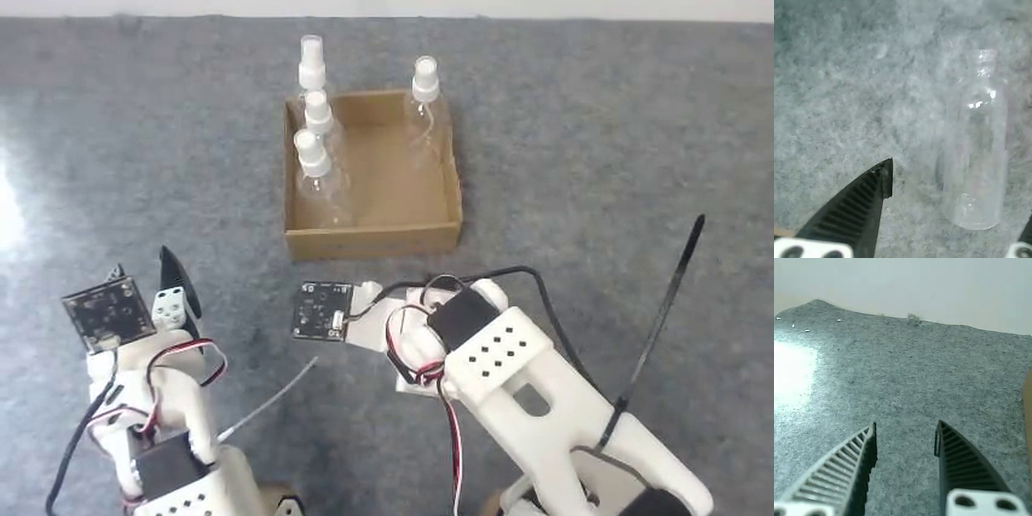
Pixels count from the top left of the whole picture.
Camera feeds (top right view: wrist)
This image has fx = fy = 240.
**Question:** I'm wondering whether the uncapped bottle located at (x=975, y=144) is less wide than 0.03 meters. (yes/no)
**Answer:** No

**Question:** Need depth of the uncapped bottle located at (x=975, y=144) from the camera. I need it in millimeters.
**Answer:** 185 millimeters

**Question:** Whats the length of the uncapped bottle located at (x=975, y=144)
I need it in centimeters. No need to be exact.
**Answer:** 14 centimeters

